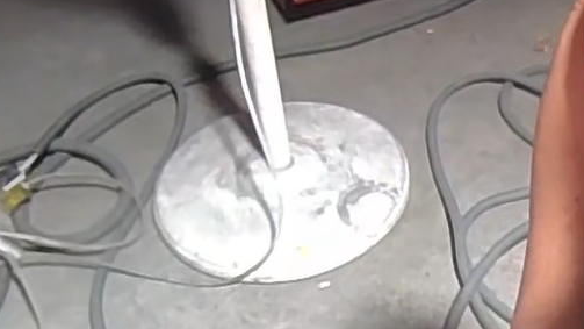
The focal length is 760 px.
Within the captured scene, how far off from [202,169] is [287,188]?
136 millimetres

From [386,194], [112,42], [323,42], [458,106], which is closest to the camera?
[386,194]

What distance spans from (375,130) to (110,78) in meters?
0.501

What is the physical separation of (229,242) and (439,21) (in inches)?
23.60

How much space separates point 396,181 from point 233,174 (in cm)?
23.7

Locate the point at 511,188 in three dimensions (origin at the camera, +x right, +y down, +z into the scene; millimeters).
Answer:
(316, 36, 1067)

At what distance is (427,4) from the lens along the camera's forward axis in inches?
55.48

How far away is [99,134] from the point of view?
125.1cm

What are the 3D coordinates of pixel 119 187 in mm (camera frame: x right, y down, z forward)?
(-251, 33, 1181)

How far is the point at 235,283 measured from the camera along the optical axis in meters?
1.030

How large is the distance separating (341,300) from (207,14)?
2.518ft

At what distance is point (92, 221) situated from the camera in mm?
1132

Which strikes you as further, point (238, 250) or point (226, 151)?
point (226, 151)

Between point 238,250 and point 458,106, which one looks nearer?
point 238,250

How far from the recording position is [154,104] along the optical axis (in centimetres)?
132.1

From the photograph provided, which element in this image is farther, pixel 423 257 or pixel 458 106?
pixel 458 106

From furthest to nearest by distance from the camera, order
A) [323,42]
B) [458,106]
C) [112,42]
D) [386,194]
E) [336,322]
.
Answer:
[112,42]
[323,42]
[458,106]
[386,194]
[336,322]

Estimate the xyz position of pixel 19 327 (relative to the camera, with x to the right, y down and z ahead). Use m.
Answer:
(-0.337, 0.203, 1.027)

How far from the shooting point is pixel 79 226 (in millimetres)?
1125

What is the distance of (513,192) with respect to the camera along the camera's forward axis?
1.060 meters

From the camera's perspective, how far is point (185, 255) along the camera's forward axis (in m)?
1.071

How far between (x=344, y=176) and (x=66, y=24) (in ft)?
2.454

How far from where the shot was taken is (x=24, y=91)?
1.414 meters
